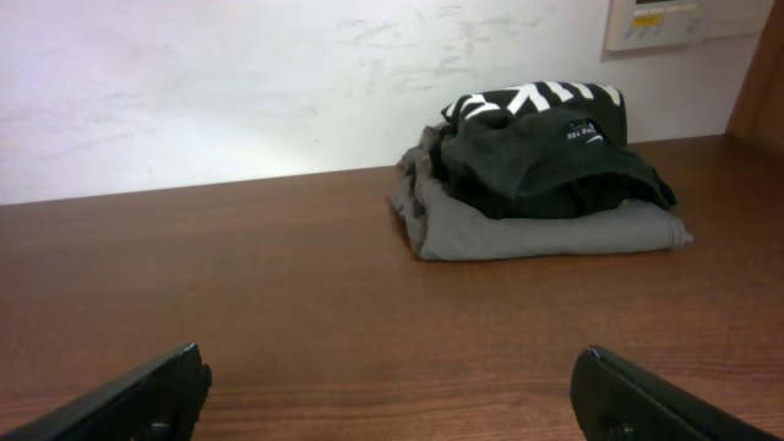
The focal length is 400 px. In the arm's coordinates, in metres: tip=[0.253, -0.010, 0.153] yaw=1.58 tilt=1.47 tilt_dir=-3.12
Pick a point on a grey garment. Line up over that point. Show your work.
Grey garment: pixel (453, 234)
Going straight down, the gripper lands: below the image
Error right in the image: about 0.049 m
Error up in the image: about 0.263 m
Image right, in the arm's axes = (cos(yaw), sin(yaw)) = (cos(1.58), sin(1.58)) = (-0.009, 1.000)
Image up, in the arm's axes = (-sin(yaw), cos(yaw)) = (-1.000, -0.009)
Move = error right * image right + error up * image up = 0.049 * (-0.009, 1.000) + 0.263 * (-1.000, -0.009) = (-0.263, 0.047) m
Goal = tip + move = (0.253, -0.010) + (-0.263, 0.047) = (-0.010, 0.037) m
Length of the move = sqrt((-0.263)^2 + 0.047^2) = 0.267 m
Lined up to begin with (within 0.02 m)? 0.267 >= 0.02, so no
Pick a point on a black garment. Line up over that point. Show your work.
Black garment: pixel (537, 164)
Going straight down, the gripper lands: below the image
Error right in the image: about 0.137 m
Error up in the image: about 0.303 m
Image right, in the arm's axes = (cos(yaw), sin(yaw)) = (cos(1.58), sin(1.58)) = (-0.009, 1.000)
Image up, in the arm's axes = (-sin(yaw), cos(yaw)) = (-1.000, -0.009)
Move = error right * image right + error up * image up = 0.137 * (-0.009, 1.000) + 0.303 * (-1.000, -0.009) = (-0.304, 0.134) m
Goal = tip + move = (0.253, -0.010) + (-0.304, 0.134) = (-0.051, 0.124) m
Length of the move = sqrt((-0.304)^2 + 0.134^2) = 0.332 m
Lined up to begin with (within 0.02 m)? 0.332 >= 0.02, so no
